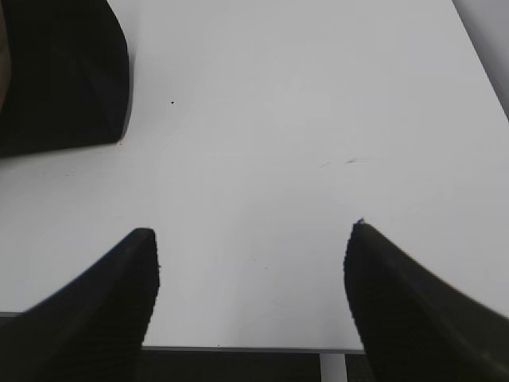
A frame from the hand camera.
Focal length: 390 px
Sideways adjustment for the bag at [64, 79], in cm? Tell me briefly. 16.7 centimetres to the left or so.
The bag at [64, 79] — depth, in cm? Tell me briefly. About 36.2 centimetres.
